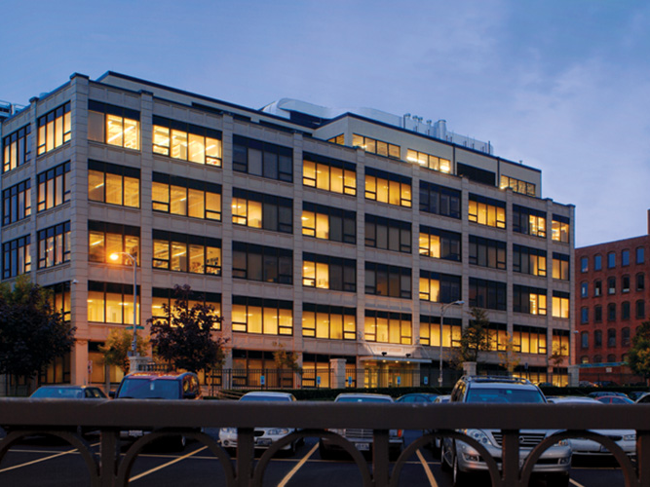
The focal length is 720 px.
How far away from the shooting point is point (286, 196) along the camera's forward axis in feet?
184

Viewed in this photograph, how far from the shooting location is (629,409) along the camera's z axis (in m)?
3.12

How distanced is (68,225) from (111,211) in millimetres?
2857

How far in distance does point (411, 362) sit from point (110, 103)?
3249 cm

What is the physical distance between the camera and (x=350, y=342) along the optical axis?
191 ft

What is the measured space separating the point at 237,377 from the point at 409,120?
129 feet

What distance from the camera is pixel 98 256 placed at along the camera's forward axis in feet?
152

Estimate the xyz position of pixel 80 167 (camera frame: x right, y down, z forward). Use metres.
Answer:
(-15.78, -4.94, 45.70)

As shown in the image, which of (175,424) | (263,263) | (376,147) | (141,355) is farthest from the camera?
(376,147)

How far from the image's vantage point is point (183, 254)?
5013cm

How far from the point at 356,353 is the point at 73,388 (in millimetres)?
36645

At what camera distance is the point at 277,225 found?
55.3 metres

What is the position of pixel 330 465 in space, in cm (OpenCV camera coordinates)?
(12, 462, 1491)

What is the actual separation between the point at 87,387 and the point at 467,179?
5060 cm

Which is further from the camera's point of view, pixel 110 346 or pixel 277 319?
pixel 277 319

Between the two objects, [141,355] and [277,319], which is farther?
[277,319]

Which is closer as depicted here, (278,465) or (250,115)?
(278,465)

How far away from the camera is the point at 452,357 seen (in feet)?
210

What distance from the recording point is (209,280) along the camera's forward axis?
168 feet

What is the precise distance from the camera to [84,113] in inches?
1811

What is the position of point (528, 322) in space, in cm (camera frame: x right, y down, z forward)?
(2034, 794, 7214)

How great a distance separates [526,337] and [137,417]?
72.4 m

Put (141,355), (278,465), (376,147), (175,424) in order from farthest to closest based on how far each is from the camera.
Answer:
(376,147), (141,355), (278,465), (175,424)
